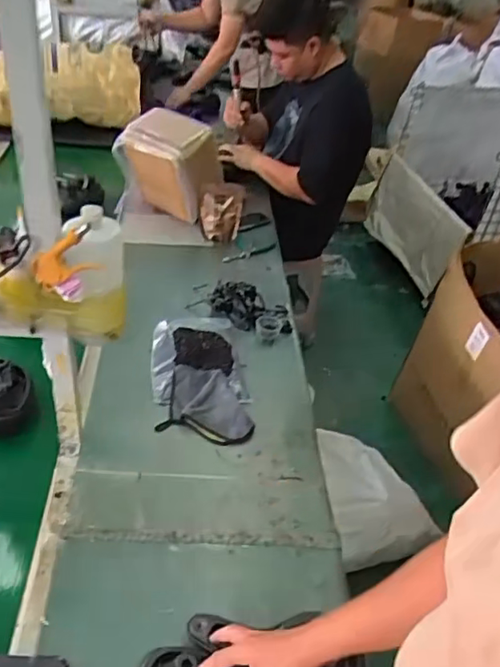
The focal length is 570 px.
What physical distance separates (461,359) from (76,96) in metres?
1.733

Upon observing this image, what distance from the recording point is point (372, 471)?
1729mm

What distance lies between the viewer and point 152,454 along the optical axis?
3.579ft

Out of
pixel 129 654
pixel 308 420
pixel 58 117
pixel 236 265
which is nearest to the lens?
pixel 129 654

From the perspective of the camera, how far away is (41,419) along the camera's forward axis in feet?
3.981

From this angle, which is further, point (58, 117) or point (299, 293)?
point (299, 293)

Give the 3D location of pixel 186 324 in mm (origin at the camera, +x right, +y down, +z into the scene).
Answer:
(-160, -16, 1417)

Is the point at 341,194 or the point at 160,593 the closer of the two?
the point at 160,593

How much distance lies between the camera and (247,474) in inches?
42.61

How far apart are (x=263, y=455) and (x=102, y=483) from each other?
12.74 inches

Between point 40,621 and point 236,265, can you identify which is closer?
point 40,621

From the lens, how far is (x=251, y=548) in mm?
948

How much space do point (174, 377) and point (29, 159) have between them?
0.563 m

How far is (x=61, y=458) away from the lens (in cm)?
105.8

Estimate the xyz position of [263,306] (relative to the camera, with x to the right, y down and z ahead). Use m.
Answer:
(0.029, -0.060, 1.542)

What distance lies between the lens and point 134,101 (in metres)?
2.419

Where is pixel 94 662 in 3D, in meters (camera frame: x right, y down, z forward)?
(-0.225, 0.477, 0.741)

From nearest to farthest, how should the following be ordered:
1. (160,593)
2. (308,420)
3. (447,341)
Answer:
(160,593)
(308,420)
(447,341)

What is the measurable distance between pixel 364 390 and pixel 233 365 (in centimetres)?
115.2

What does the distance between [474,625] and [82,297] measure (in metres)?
0.746

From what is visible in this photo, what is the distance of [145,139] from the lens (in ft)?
5.858

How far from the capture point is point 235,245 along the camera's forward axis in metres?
1.819

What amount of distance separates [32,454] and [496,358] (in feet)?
4.816
